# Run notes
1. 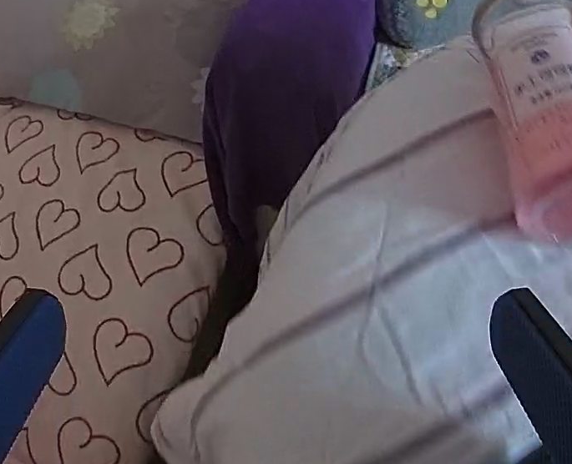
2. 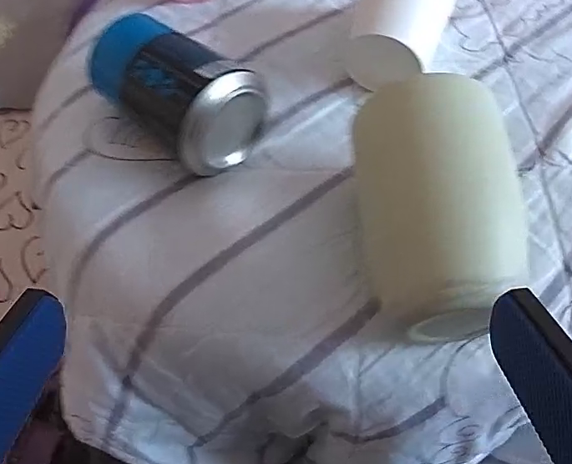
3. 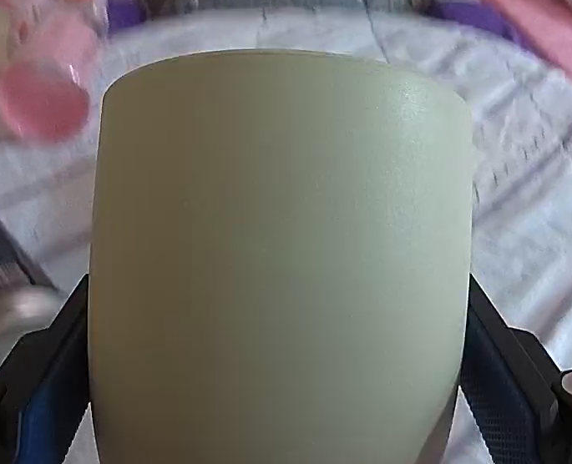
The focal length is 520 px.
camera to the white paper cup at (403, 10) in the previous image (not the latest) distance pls Somewhere near 0.287 metres.
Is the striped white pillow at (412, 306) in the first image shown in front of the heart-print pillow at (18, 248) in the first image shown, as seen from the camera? yes
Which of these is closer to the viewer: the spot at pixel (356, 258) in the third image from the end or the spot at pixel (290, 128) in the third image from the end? The spot at pixel (356, 258) in the third image from the end.
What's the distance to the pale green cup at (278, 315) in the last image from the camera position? It's roughly 0.074 metres from the lens.
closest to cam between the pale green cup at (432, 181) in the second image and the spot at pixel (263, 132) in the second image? Should be the pale green cup at (432, 181) in the second image.
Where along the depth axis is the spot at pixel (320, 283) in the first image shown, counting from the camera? 0.230 metres from the camera.
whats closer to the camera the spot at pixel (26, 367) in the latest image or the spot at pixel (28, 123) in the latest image That's the spot at pixel (26, 367) in the latest image.
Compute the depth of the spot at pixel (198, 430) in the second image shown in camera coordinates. About 0.332 metres.
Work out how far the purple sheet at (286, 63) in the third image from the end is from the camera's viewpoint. 0.538 metres, roughly.
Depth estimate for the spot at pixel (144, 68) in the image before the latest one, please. Estimated at 0.273 metres.
